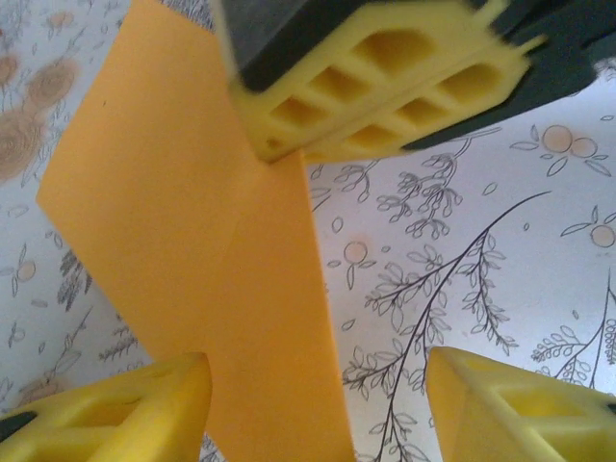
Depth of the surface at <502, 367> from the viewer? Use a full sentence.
From the lens, the surface at <502, 367> is about 7.8 cm away.
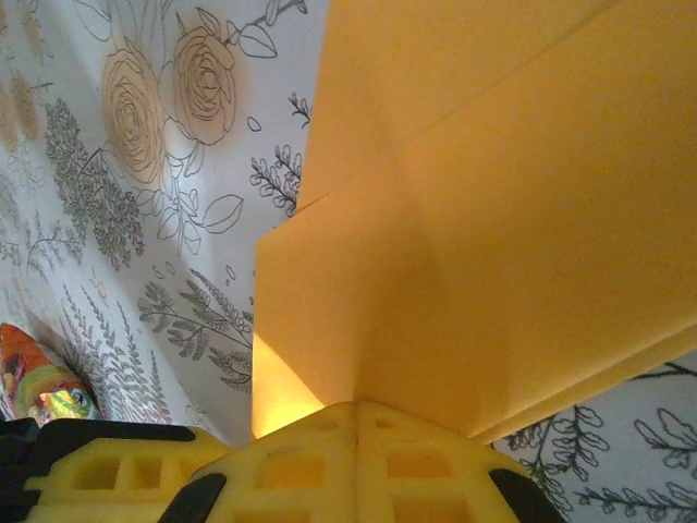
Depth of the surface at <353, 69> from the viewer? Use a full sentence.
From the lens, the surface at <353, 69> is about 7.2 cm away.
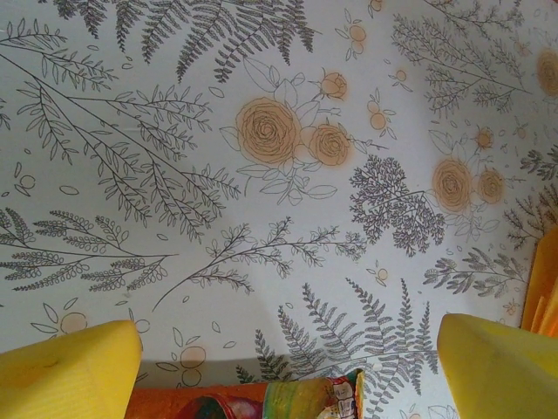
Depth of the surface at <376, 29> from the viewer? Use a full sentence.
From the lens, the surface at <376, 29> is about 23.7 cm away.
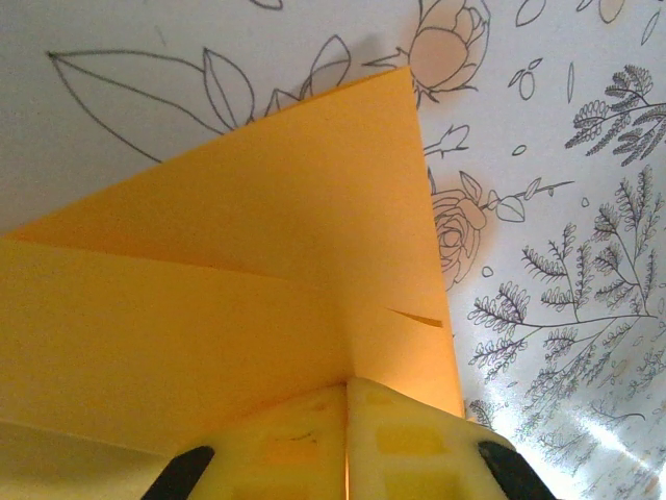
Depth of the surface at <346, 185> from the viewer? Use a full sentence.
From the lens, the surface at <346, 185> is about 7.1 cm away.
